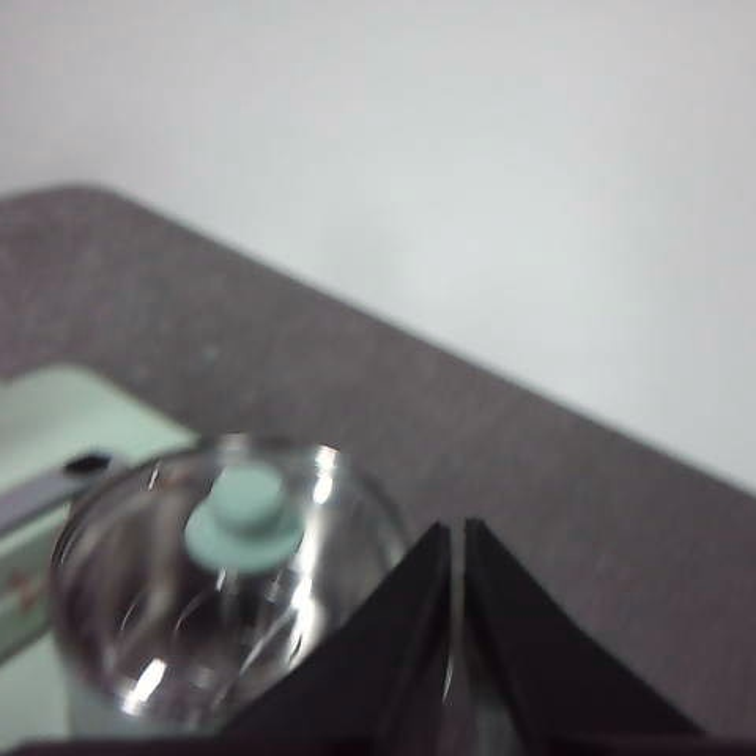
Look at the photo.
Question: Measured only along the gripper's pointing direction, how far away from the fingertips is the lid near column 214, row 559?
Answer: 141 mm

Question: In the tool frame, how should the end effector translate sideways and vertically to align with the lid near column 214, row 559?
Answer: 98 mm left / 104 mm down

